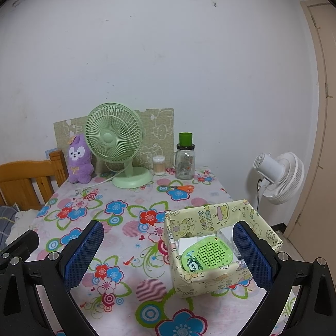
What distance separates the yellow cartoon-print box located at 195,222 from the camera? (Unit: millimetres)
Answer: 326 millimetres
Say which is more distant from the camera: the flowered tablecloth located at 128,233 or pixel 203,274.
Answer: the flowered tablecloth located at 128,233
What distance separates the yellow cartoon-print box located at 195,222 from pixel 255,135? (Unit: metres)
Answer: 0.678 metres
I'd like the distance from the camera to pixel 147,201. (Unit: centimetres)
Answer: 51.9 centimetres
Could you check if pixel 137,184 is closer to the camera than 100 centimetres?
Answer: yes
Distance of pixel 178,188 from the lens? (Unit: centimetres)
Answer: 58.5 centimetres
